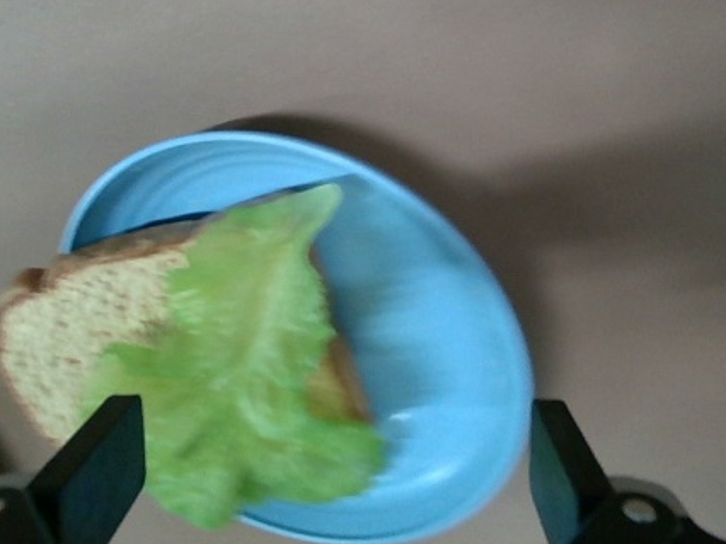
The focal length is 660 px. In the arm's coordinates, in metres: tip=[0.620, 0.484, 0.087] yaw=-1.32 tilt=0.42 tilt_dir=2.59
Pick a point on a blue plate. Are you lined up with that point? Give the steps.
Blue plate: pixel (437, 309)
Where the gripper would land: (424, 255)
Offset right in the picture ≈ 0.004 m
Offset up in the picture ≈ -0.023 m
Picture right, in the arm's axes = (cos(yaw), sin(yaw)) = (cos(-1.32), sin(-1.32)) = (0.248, -0.969)
Picture up, in the arm's axes = (-sin(yaw), cos(yaw)) = (0.969, 0.248)
Move = offset right * picture right + offset up * picture up = 0.004 * (0.248, -0.969) + (-0.023) * (0.969, 0.248) = (-0.021, -0.010) m
Target = tip + move = (0.620, 0.484) + (-0.021, -0.010) = (0.599, 0.474) m
Distance to move = sqrt((-0.021)^2 + (-0.010)^2) = 0.023 m
Lined up (within 0.02 m)? 0.023 >= 0.02, so no
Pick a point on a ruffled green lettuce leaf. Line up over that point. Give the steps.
Ruffled green lettuce leaf: pixel (239, 386)
Where the gripper would land: (424, 255)
Offset right in the picture ≈ -0.058 m
Offset up in the picture ≈ -0.042 m
Picture right, in the arm's axes = (cos(yaw), sin(yaw)) = (cos(-1.32), sin(-1.32)) = (0.248, -0.969)
Picture up, in the arm's axes = (-sin(yaw), cos(yaw)) = (0.969, 0.248)
Move = offset right * picture right + offset up * picture up = -0.058 * (0.248, -0.969) + (-0.042) * (0.969, 0.248) = (-0.055, 0.046) m
Target = tip + move = (0.620, 0.484) + (-0.055, 0.046) = (0.565, 0.530) m
Distance to move = sqrt((-0.055)^2 + 0.046^2) = 0.072 m
Lined up before moving (within 0.02 m)? 0.072 >= 0.02, so no
